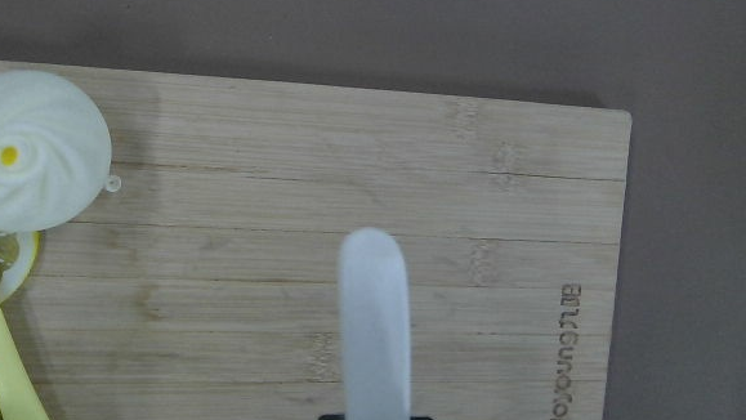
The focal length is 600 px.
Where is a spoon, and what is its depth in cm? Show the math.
Position in the image: (374, 318)
Endpoints: (341, 332), (410, 330)
Size in pixels = sqrt((410 - 341)^2 + (332 - 330)^2) = 69 px
Real size: about 1.7 cm
Distance from the camera = focal length * real size / size in pixels = 600 * 1.7 / 69 = 14.8 cm
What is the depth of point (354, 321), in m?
0.148
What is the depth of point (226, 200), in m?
0.253
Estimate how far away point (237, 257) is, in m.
0.255
